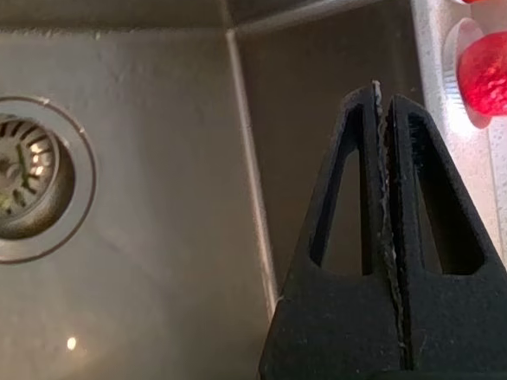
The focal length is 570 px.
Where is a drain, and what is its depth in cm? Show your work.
Location: (12, 168)
Edges: (12, 98), (12, 261)
Apparent size = 261 − 98 = 163 px
True size ≈ 11.5 cm
Depth = focal length × true size ÷ apparent size = 570 × 11.5 ÷ 163 = 40.2 cm
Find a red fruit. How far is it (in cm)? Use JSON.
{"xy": [500, 66], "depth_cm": 49.0}
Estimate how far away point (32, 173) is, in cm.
41.4
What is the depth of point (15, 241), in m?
0.400
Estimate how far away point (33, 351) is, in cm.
40.3
